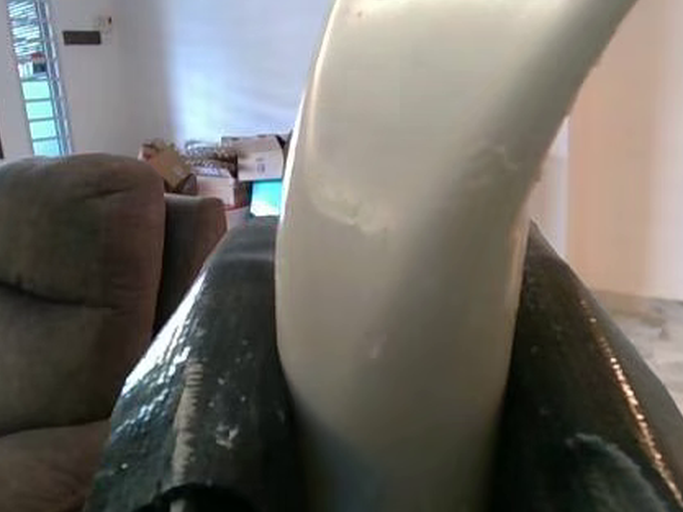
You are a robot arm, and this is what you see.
Compute the depth of the surface at (362,489) in camera coordinates.
A) 0.12 metres
B) 0.09 metres
C) 0.06 metres
=> C
Depth check: which is nearer the camera, the surface at (479,478) or the surface at (59,467)?
A) the surface at (479,478)
B) the surface at (59,467)
=> A
What's the distance from my viewpoint to the surface at (289,264)?
A) 0.10 metres
B) 0.03 metres
C) 0.18 metres
D) 0.06 metres
=> D
Not the pixel distance, the real one: how far is the surface at (325,373) from the surface at (59,467)?
A) 0.46 metres
B) 1.97 metres
C) 0.22 metres
D) 0.95 metres
=> D
Relative to the surface at (328,463), how far back does the surface at (185,215) sit?
A) 0.58 metres
B) 1.00 metres
=> B
What depth would a depth sensor at the camera report for the surface at (325,373)?
A) 0.06 metres
B) 0.17 metres
C) 0.12 metres
D) 0.08 metres
=> A
